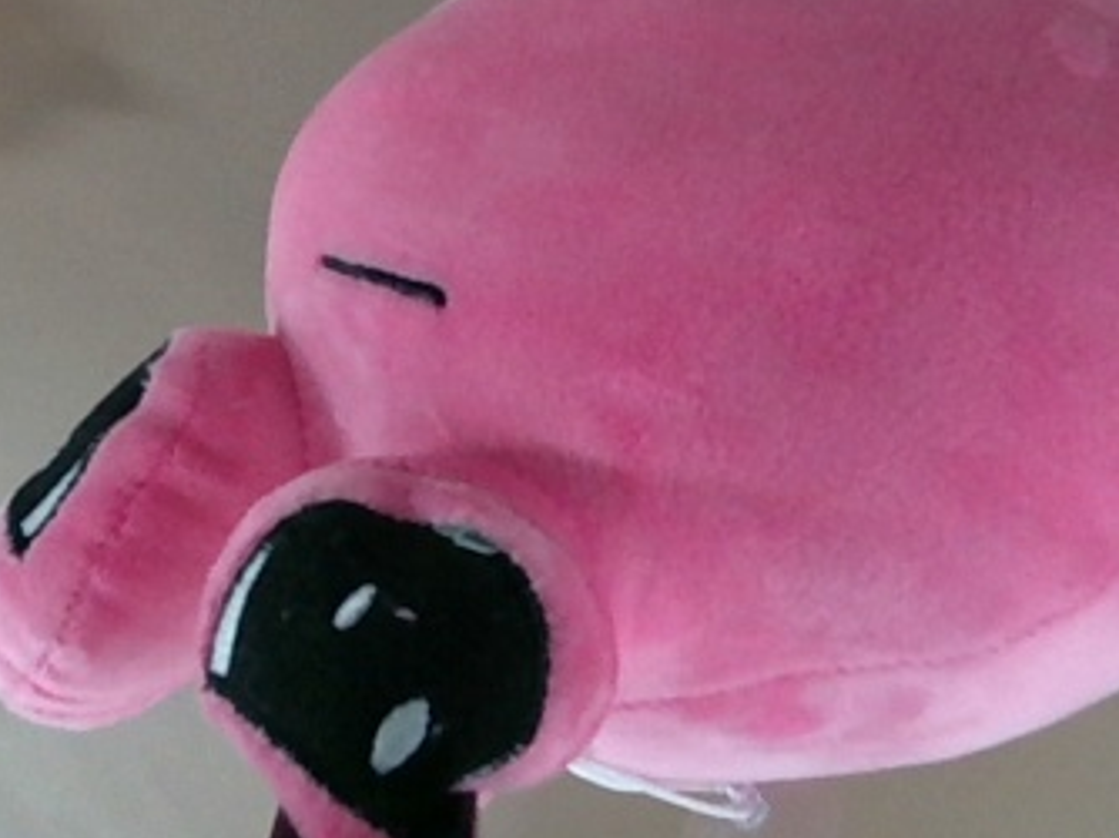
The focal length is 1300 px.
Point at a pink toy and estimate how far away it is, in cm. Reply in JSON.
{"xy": [866, 373], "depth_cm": 16.5}
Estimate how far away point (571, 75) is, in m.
0.19
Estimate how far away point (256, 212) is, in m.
0.44
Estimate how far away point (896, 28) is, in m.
0.19
